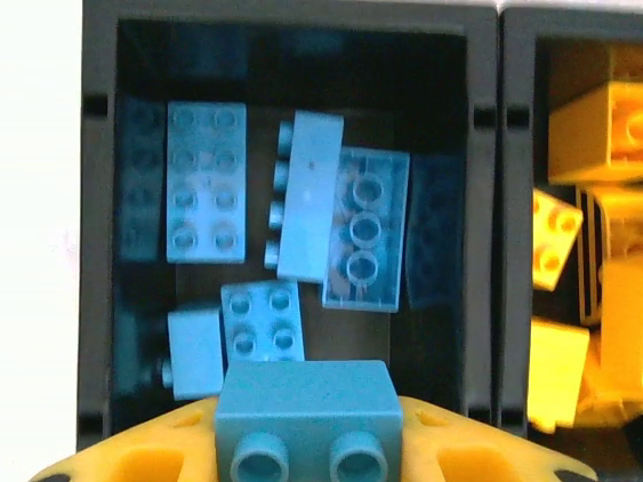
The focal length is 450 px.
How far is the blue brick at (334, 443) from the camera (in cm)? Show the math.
True size ≈ 2.9 cm
Edge pixels: (216, 443), (401, 443)
Size in the image = 401 - 216 = 185 px
Distance from the camera = focal length * true size / size in the image = 450 * 2.9 / 185 = 7.1 cm
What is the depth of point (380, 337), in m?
0.206
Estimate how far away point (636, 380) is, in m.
0.174
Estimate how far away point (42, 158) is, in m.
0.198
